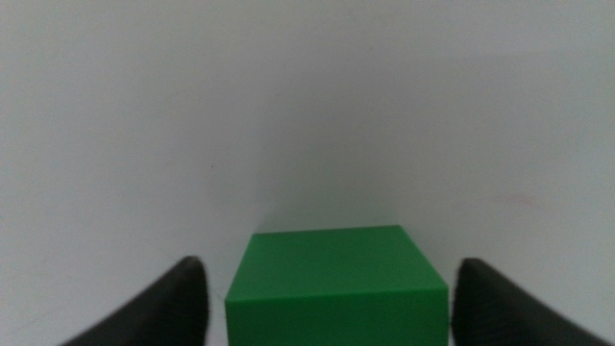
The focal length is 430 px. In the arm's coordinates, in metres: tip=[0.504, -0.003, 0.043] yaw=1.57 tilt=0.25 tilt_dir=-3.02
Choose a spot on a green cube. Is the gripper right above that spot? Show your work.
Green cube: pixel (340, 287)
Where the gripper would land: (332, 288)
Gap right in the image ≈ 0.002 m
Gap up in the image ≈ 0.005 m
Image right, in the arm's axes = (cos(yaw), sin(yaw)) = (cos(1.57), sin(1.57)) = (0.001, 1.000)
Image up, in the arm's axes = (-sin(yaw), cos(yaw)) = (-1.000, 0.001)
Move = gap right × image right + gap up × image up = 0.002 × (0.001, 1.000) + 0.005 × (-1.000, 0.001) = (-0.005, 0.002) m
Goal = tip + move = (0.504, -0.003) + (-0.005, 0.002) = (0.499, -0.001) m
Distance to move = √((-0.005)² + 0.002²) = 0.005 m
Lined up (within 0.02 m)? 0.005 < 0.02, so yes
